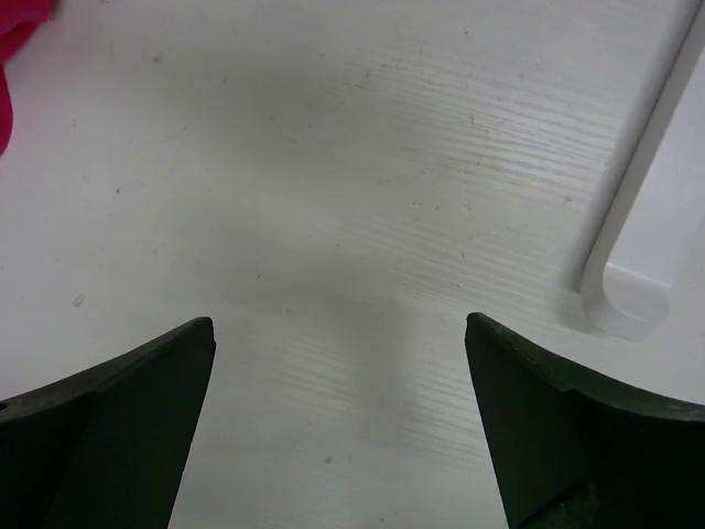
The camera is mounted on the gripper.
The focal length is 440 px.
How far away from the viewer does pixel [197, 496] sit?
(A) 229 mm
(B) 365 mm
(A) 229 mm
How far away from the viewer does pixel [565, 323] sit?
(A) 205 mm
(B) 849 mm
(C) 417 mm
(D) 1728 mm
(A) 205 mm
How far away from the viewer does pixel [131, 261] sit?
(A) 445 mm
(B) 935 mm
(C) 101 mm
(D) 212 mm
(D) 212 mm
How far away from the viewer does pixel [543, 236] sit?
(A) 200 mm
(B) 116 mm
(A) 200 mm
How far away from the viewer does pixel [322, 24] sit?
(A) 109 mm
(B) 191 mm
(B) 191 mm
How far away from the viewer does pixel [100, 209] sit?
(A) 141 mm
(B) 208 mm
(B) 208 mm
